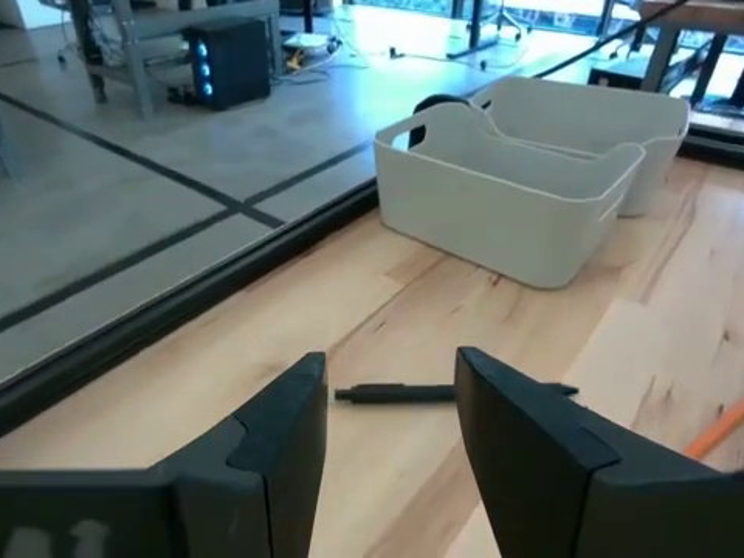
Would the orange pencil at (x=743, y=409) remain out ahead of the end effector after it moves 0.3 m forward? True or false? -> False
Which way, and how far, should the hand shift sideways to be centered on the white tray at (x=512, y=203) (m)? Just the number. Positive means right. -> 0.111
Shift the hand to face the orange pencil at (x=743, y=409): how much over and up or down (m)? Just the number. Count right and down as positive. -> [0.224, 0.113]
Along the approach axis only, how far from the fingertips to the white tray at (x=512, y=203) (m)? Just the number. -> 0.264
